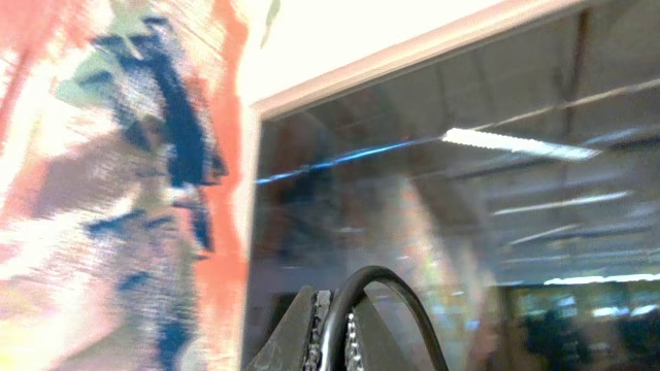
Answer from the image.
Input: Pixel (191, 159) — depth? No need to be exact.
Output: That's 74cm.
Input: Compute the depth of pixel (327, 66) in camera coordinates. No need to be exact.
Output: The camera is 87cm from pixel (327, 66).
Input: Depth reading at pixel (28, 207)? No need to be exact.
Output: Maybe 47cm.
Input: How much distance separates the camera from pixel (275, 75)? No need to be exact.
Output: Roughly 95cm from the viewpoint.
Input: In this picture, how far from the camera is pixel (111, 25)? No need to be exact.
Output: I'd estimate 65cm.
Input: pixel (30, 309) or pixel (210, 96) nearer to camera
Output: Pixel (30, 309), I think.
Input: What distance is there between pixel (327, 66) and pixel (210, 96)? No need to be exact.
Output: 31cm or so.
